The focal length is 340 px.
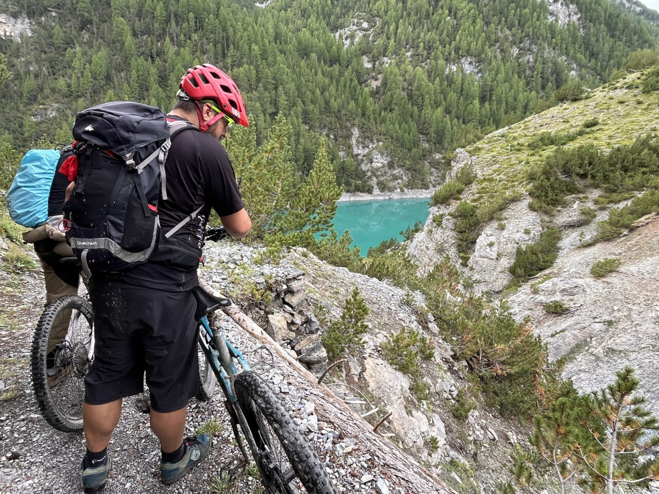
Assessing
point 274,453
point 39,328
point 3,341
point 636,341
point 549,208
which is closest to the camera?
point 274,453

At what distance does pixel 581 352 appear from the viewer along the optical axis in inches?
392

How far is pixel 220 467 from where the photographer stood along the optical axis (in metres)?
2.41

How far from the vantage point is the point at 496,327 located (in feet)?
25.2

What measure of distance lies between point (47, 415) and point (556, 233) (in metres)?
19.1

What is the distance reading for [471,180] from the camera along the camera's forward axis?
23.0 metres

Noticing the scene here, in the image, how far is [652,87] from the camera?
77.3ft

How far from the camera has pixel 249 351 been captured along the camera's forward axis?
331 centimetres

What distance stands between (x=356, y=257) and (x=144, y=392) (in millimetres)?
7612

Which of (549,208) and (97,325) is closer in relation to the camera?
(97,325)

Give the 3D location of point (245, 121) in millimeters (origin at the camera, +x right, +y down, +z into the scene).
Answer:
(-502, -751, 2023)

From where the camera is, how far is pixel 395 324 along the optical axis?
24.0ft

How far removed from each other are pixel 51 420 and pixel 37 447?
11.2 inches

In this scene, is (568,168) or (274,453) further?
(568,168)

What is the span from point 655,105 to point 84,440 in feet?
104

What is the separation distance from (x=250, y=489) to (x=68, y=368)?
1.86 meters

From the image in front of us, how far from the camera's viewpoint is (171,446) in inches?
84.6

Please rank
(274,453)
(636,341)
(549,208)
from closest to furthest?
(274,453) < (636,341) < (549,208)

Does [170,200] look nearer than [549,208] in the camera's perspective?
Yes

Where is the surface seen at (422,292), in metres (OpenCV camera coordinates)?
(2.60, 1.27, 9.42)

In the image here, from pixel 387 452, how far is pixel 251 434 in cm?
98

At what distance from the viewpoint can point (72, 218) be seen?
5.35ft

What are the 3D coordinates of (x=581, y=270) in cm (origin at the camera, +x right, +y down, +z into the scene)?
(966, 90, 1302)
